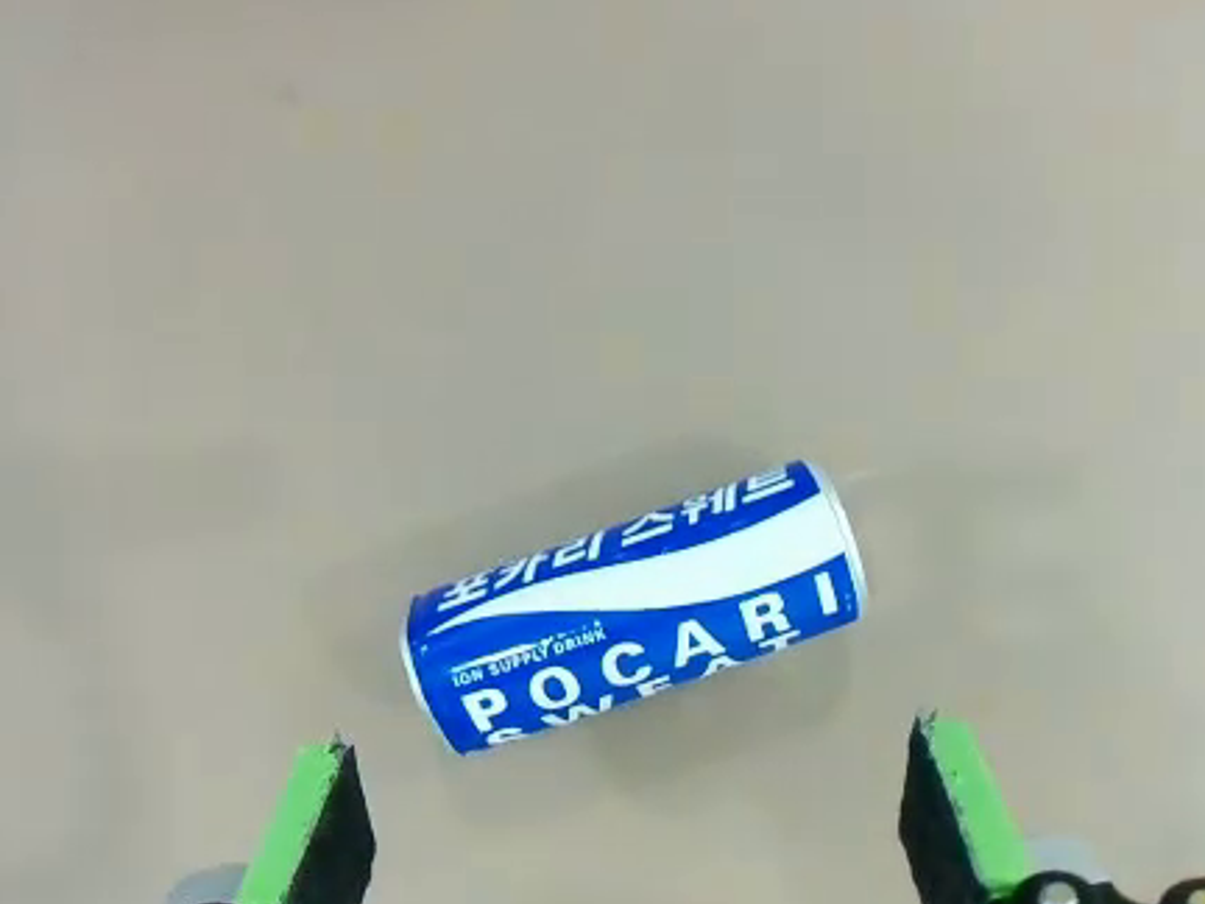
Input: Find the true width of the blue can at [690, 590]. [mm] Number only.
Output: 47
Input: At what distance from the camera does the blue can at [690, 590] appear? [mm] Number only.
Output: 263
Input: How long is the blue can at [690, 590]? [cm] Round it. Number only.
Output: 12
